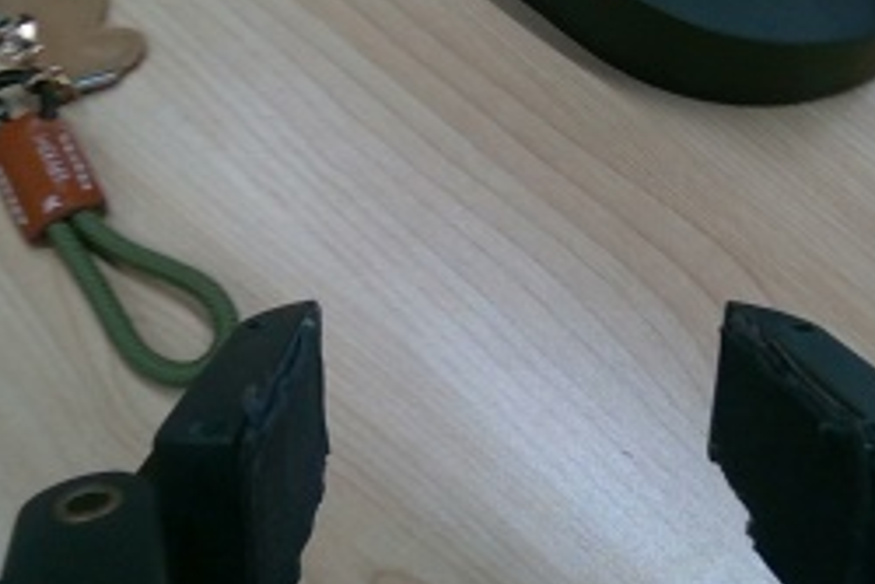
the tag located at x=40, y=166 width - 25 millimeters
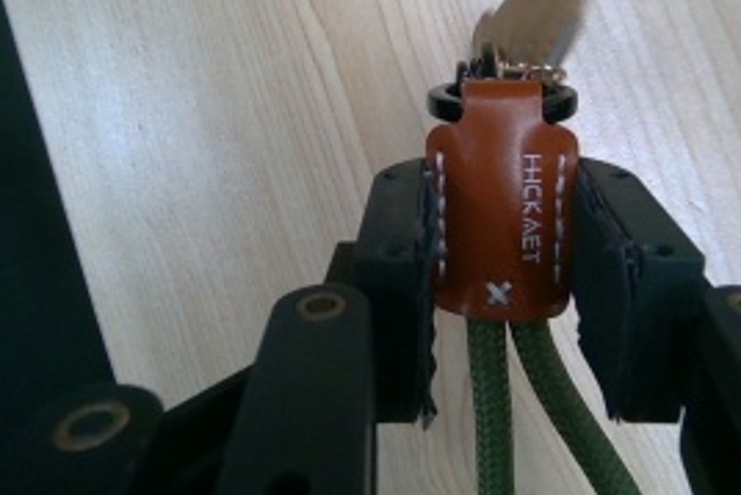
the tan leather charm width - 19 millimeters
